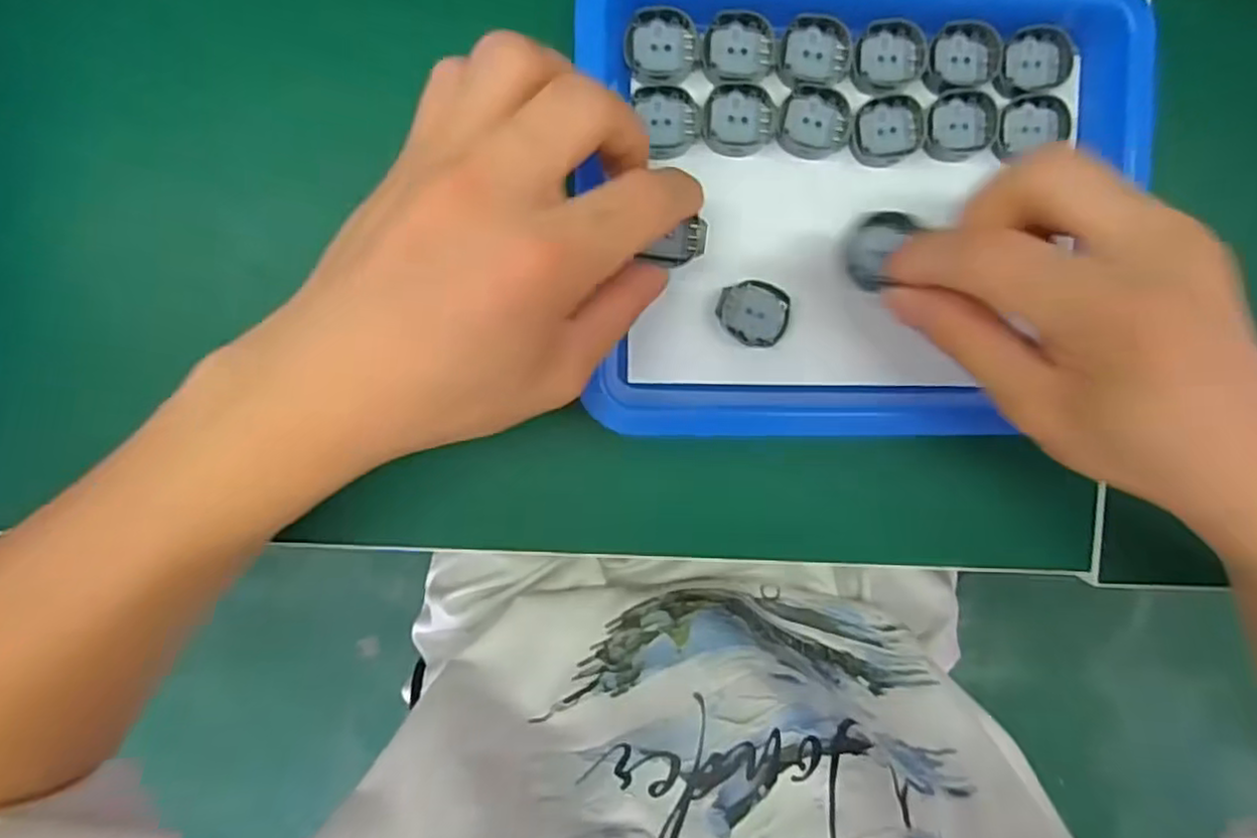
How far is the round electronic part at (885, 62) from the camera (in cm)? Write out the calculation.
Endpoints: (889, 21), (889, 92)
True size ≈ 2.8 cm
Size in the image = 92 - 21 = 71 px
Focal length ≈ 690 px
Depth = focal length * true size / size in the image = 690 * 2.8 / 71 = 27.2 cm
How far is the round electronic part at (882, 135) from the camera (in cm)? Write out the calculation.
Endpoints: (852, 130), (923, 130)
True size ≈ 2.8 cm
Size in the image = 923 - 852 = 71 px
Depth = focal length * true size / size in the image = 690 * 2.8 / 71 = 27.2 cm
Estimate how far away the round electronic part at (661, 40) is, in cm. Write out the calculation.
Endpoints: (661, 7), (661, 82)
True size ≈ 2.9 cm
Size in the image = 82 - 7 = 75 px
Depth = focal length * true size / size in the image = 690 * 2.9 / 75 = 26.7 cm
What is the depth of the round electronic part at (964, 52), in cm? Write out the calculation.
Endpoints: (929, 55), (1000, 55)
True size ≈ 2.8 cm
Size in the image = 1000 - 929 = 71 px
Depth = focal length * true size / size in the image = 690 * 2.8 / 71 = 27.2 cm
